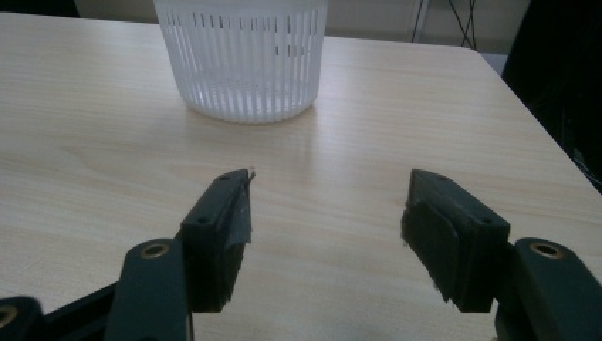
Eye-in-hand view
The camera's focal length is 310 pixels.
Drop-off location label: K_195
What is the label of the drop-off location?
The drop-off location label is K_195.

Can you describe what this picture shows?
Two dark gripper fingers are held open over a light wood-look table, with a whitish slotted basket standing near the back.

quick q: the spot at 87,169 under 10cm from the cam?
No.

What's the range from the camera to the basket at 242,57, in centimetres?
21.3cm.

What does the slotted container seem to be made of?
Translucent plastic

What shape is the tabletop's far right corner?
Rounded

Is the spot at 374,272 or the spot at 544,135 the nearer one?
The spot at 374,272.

